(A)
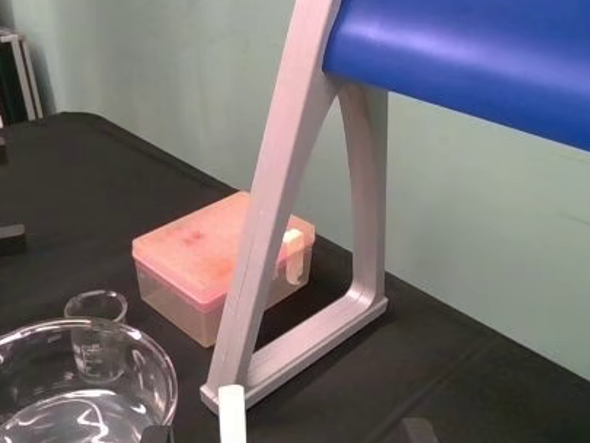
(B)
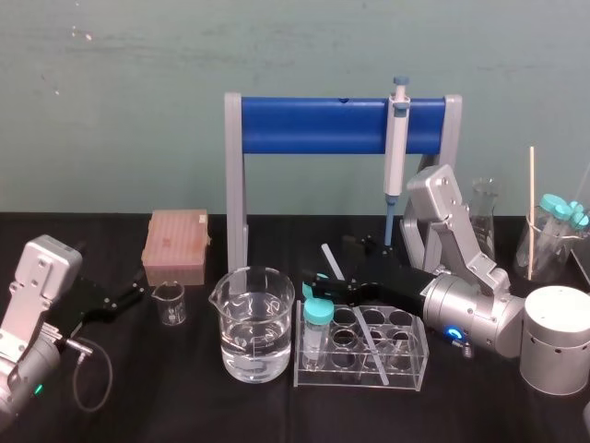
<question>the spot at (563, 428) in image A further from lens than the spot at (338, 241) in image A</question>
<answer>No.</answer>
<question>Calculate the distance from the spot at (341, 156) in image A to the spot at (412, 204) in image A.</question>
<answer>About 13.3cm.</answer>
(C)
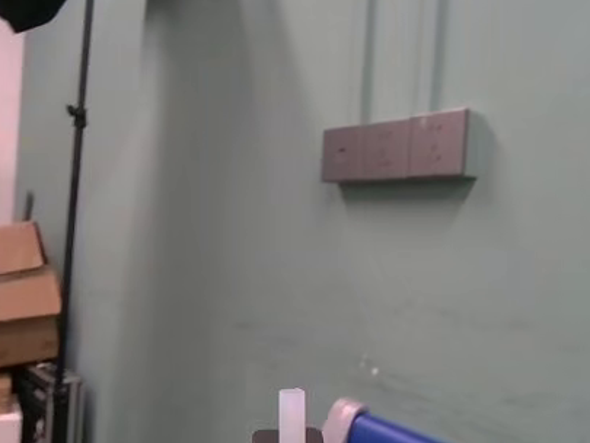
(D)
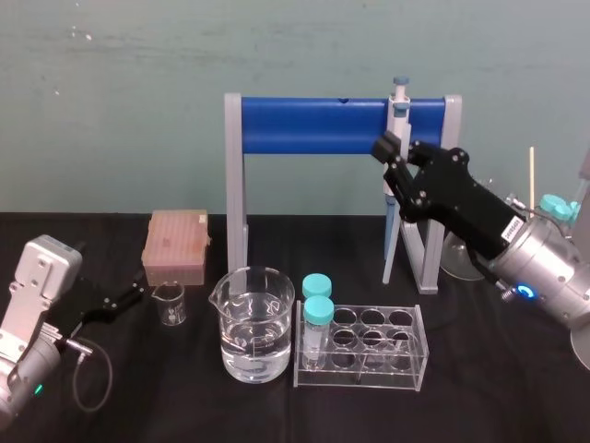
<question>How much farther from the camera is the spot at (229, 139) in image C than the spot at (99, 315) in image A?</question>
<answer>84.2cm.</answer>
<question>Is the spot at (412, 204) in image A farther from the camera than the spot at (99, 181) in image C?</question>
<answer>No.</answer>
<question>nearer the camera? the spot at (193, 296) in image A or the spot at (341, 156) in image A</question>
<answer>The spot at (193, 296) in image A.</answer>
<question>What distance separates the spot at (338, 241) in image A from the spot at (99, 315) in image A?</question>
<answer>About 58.7cm.</answer>
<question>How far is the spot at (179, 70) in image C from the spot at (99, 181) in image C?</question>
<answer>About 51.9cm.</answer>
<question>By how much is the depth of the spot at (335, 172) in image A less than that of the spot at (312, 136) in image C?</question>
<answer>14.9cm.</answer>
